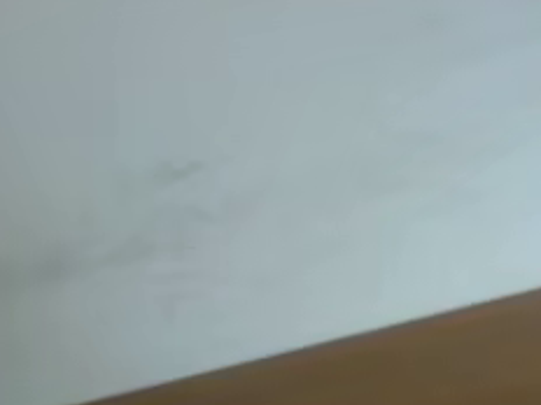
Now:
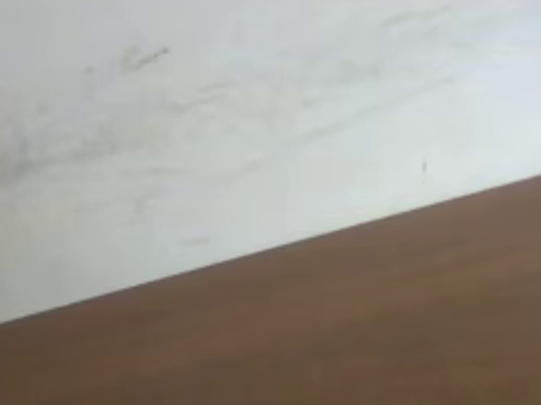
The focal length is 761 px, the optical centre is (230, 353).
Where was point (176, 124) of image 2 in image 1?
[209, 231]
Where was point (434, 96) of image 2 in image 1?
[456, 209]
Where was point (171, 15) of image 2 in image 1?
[208, 132]
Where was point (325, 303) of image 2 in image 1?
out of view
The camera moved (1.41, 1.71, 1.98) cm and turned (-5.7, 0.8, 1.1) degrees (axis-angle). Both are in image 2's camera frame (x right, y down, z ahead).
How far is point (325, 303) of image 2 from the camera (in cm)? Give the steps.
Match in image 1: out of view, so can't triangulate
Estimated depth ≈ 52.4 cm
